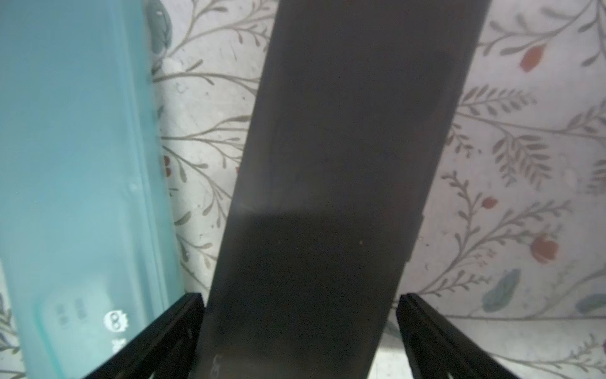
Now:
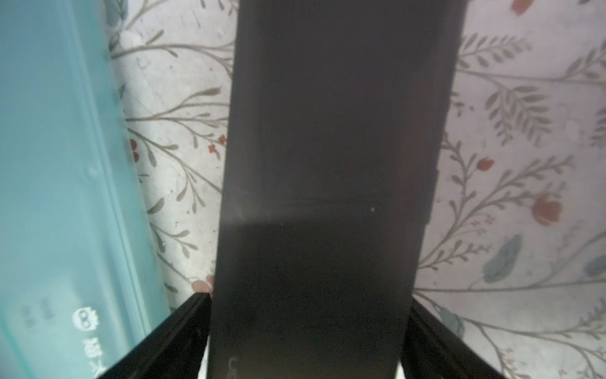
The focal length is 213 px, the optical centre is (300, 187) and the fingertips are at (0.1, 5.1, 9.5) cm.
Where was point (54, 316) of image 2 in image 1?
[87, 316]
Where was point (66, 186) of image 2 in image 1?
[107, 196]
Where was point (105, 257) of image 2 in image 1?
[137, 264]
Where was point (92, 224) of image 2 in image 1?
[128, 233]
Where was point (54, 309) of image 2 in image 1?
[87, 310]
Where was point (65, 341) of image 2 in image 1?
[95, 340]
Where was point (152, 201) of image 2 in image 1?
[180, 213]
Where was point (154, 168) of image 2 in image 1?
[184, 184]
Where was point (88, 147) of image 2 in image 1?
[129, 160]
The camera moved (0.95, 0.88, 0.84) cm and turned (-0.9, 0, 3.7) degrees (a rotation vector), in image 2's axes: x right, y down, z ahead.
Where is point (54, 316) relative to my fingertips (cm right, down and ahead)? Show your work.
Same point in image 1: (87, 316)
Lens distortion: small
Corrected for the turn = (87, 316) rotated by (0.9, 0, -3.7) degrees = (98, 325)
Disparity in x = 98 - 54 = 44 px
Pixels from centre = 98 - 300 = -202 px
Depth = (focal length · move right - pixels from centre · move ahead) / disparity = (213 · 0.95 - (-202) · 0.84) / 44 = (202.35 - (-169.68)) / 44 = 372.03 / 44 = 8.5 cm
Right of the camera ≈ -9.9 cm
Down from the camera ≈ 4.8 cm
Offset = (right, down, depth) - fingertips = (-9.9, 4.8, 8.5) - (0.1, 5.1, 9.5) = (-10.0, -0.3, -1.0) cm
Between the fingers? no
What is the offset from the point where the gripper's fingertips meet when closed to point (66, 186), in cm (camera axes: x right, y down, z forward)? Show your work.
Same point in image 1: (107, 196)
Lens distortion: small
Corrected for the turn = (107, 196) rotated by (0.9, 0, -3.7) degrees = (108, 205)
Disparity in x = 108 - 66 = 42 px
Pixels from centre = 108 - 300 = -192 px
Depth = (focal length · move right - pixels from centre · move ahead) / disparity = (213 · 0.95 - (-192) · 0.84) / 42 = (202.35 - (-161.28)) / 42 = 363.63 / 42 = 8.7 cm
Right of the camera = (x - centre x) · depth / focal length = (66 - 300) · 8.7 / 213 = -9.6 cm
Down from the camera = (y - centre y) · depth / focal length = (186 - 187) · 8.7 / 213 = 0.0 cm
Offset = (right, down, depth) - fingertips = (-9.6, 0.0, 8.7) - (0.1, 5.1, 9.5) = (-9.7, -5.1, -0.8) cm
Between the fingers? no
